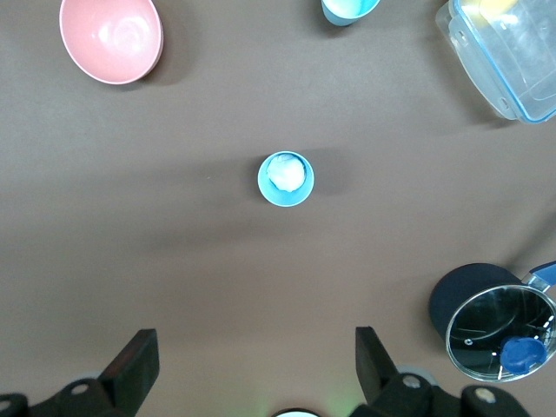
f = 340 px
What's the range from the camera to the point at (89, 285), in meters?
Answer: 0.604 meters
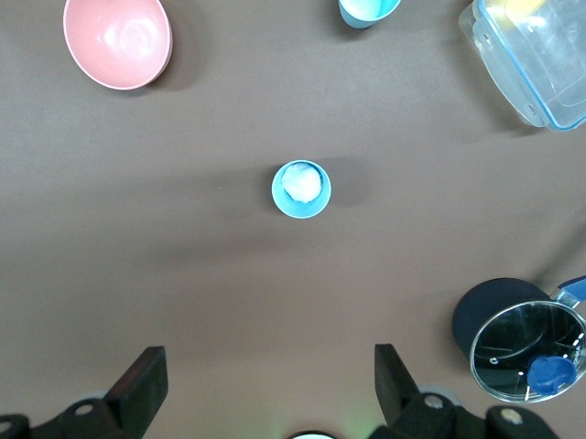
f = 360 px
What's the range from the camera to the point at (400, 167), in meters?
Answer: 0.522 meters
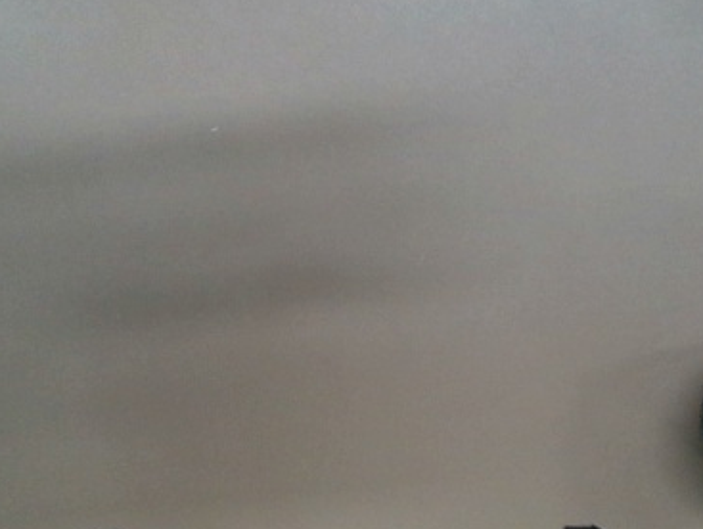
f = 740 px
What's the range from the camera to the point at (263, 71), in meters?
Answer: 0.520 meters
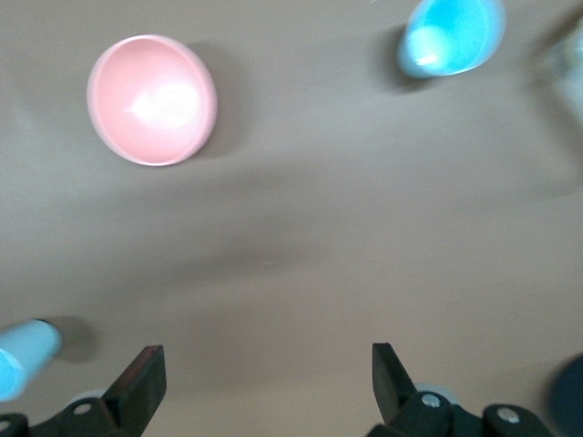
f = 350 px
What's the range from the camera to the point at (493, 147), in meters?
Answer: 0.422 meters
